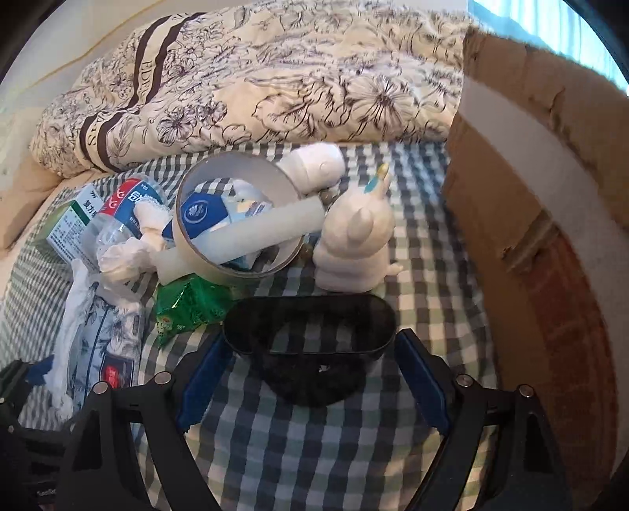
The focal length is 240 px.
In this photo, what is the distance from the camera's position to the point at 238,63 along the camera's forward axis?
34.6 cm

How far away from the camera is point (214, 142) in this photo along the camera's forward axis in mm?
263

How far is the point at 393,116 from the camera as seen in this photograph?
230 mm

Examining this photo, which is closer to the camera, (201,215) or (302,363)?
(302,363)

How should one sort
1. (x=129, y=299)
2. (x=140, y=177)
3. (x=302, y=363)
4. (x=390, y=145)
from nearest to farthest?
(x=302, y=363) < (x=129, y=299) < (x=140, y=177) < (x=390, y=145)

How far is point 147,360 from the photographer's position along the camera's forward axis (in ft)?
0.414

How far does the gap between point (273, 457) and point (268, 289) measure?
105 mm

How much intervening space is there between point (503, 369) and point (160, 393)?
0.162m

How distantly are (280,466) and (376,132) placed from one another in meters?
0.315

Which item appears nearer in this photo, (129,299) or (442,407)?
(442,407)

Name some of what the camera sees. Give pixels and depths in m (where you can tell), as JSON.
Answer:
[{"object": "large cardboard box", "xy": [550, 220]}, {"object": "black oval container", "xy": [309, 330], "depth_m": 0.140}, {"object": "checked cloth", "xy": [315, 452], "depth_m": 0.096}, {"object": "tape roll", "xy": [236, 220], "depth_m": 0.140}, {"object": "green wrapper", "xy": [189, 307], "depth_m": 0.128}]

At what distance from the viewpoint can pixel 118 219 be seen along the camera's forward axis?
15.5 centimetres

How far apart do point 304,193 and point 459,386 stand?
188 mm

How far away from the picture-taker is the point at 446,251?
6.42 inches

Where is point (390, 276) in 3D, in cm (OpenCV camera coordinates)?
(5.1, 0.9, 15.5)

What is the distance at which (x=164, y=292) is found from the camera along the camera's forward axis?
13.6cm

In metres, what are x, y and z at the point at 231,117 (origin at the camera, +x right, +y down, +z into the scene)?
(-0.103, -0.182, 0.250)

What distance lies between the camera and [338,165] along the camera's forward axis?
0.199m
